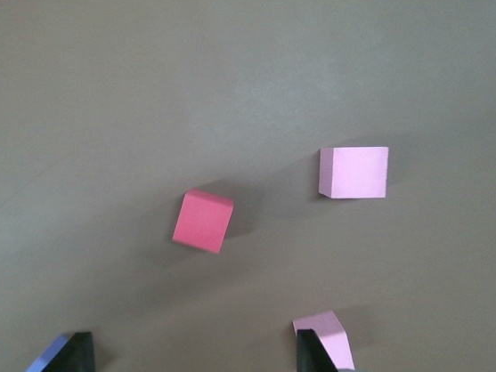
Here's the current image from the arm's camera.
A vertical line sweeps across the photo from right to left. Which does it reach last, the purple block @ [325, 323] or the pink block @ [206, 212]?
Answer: the pink block
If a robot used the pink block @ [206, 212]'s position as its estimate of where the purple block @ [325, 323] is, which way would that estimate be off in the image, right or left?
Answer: left
